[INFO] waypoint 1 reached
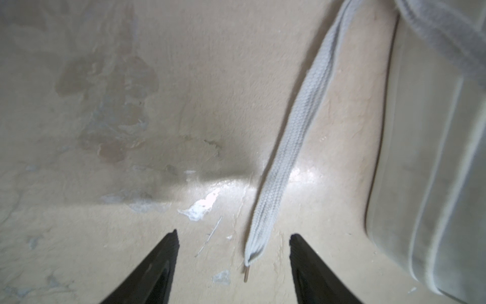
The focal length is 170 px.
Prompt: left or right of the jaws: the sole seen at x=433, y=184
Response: Right

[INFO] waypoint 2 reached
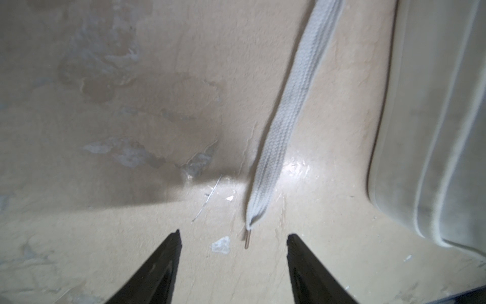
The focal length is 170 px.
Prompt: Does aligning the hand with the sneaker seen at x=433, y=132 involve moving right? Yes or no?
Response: Yes

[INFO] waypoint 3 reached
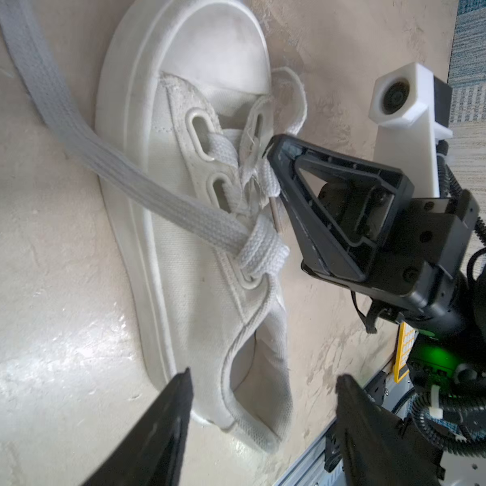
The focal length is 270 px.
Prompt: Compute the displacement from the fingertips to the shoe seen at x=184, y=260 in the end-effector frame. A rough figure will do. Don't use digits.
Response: Left: four centimetres; up: two centimetres; forward: six centimetres

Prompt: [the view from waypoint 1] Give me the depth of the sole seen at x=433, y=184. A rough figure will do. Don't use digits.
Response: Nine centimetres

